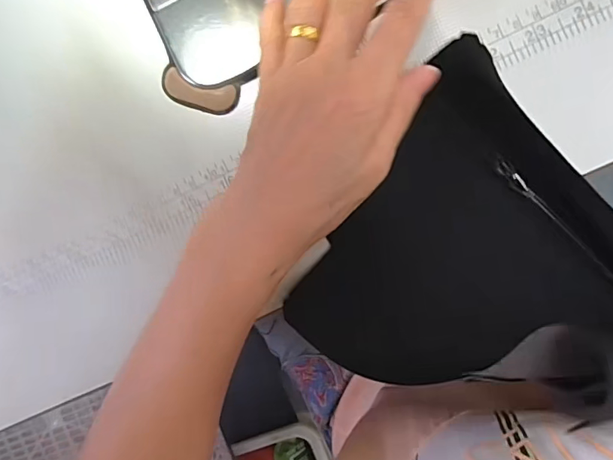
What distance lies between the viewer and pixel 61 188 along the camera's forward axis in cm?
26.6

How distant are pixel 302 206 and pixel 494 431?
133mm

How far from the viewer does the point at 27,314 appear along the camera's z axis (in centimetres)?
28.3

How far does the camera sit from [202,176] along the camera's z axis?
25.8cm

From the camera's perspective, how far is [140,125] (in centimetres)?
26.0

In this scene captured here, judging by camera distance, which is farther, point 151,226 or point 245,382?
point 245,382

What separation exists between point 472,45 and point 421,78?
2.8 centimetres

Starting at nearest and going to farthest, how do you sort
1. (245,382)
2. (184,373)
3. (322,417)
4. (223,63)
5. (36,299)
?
(184,373), (223,63), (36,299), (322,417), (245,382)

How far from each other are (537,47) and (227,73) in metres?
0.162

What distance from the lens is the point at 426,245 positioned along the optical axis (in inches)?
9.85

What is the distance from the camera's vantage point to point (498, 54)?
0.229 m

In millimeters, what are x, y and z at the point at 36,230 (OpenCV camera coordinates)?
(-155, 0, 271)

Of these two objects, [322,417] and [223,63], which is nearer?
[223,63]

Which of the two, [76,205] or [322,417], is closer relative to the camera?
[76,205]

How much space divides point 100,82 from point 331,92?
0.149 meters

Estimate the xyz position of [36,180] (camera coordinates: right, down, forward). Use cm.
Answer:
(-15.2, -2.8, 26.6)

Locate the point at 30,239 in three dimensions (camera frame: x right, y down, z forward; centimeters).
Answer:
(-15.9, 0.6, 27.3)

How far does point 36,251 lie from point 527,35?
29.5cm

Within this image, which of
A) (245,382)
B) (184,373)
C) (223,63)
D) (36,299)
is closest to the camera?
(184,373)

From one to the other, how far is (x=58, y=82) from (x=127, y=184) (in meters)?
0.067

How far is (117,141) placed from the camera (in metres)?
0.261

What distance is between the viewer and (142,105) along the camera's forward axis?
10.17 inches

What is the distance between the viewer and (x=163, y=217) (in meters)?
0.263
